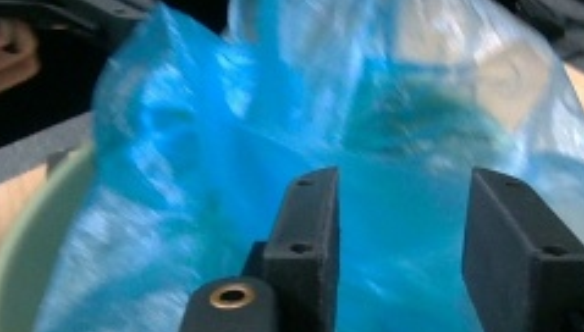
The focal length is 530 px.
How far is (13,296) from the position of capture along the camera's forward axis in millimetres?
216

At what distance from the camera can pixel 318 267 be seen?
72 millimetres

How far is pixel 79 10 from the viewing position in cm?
24.1

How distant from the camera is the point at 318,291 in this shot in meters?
0.072

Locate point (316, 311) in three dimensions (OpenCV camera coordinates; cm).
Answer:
(0.4, 2.0, 7.3)

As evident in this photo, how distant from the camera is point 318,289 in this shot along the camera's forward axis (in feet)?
0.238

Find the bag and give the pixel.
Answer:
(372,81)

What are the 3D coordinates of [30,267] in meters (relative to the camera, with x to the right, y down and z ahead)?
(-0.108, 0.043, 0.232)

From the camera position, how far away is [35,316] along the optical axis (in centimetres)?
22.0

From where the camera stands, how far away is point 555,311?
7.0 cm

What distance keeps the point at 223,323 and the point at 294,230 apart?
0.020 metres

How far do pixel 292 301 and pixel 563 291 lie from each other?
38 millimetres

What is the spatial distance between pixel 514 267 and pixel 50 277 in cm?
21.4

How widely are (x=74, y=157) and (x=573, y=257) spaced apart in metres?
0.244

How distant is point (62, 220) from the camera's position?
255 millimetres
